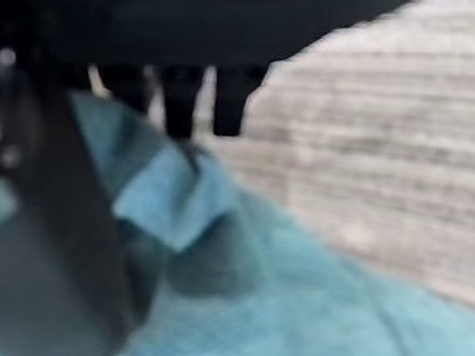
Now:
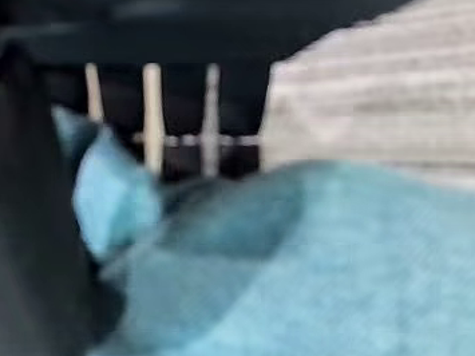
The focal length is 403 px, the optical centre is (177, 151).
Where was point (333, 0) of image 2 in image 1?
on the gripper
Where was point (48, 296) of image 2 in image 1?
on the gripper
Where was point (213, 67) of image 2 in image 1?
on the gripper
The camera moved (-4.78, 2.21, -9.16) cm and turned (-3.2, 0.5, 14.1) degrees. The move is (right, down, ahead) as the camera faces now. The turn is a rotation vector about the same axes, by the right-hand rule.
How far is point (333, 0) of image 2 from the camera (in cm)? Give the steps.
Same point in image 1: it moves with the camera, so can't triangulate
Depth ≈ 5.6 cm
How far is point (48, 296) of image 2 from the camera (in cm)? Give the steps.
Same point in image 1: it moves with the camera, so can't triangulate
Depth ≈ 7.7 cm
